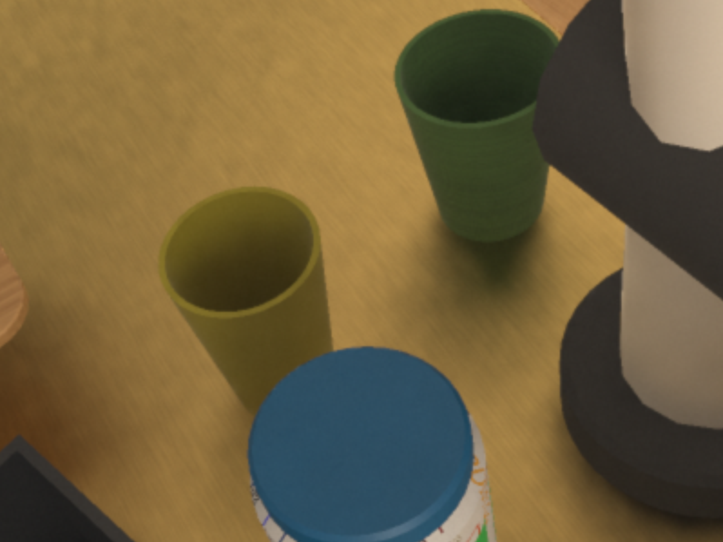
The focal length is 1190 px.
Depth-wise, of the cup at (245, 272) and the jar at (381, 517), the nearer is the jar.
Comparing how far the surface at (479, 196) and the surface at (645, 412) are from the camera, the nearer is the surface at (645, 412).
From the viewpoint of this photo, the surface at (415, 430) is 15.5 inches away.
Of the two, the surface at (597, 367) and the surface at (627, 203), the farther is the surface at (597, 367).
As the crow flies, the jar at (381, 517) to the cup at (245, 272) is 8.4 inches.
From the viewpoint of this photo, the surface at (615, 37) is 15.8 inches away.
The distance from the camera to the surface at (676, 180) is 15.2 inches.
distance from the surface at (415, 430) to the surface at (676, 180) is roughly 4.5 inches
